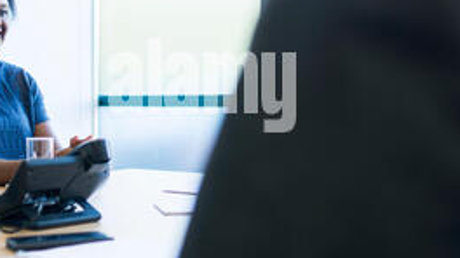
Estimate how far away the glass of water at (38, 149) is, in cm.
201.6
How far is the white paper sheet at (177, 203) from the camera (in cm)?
183.5
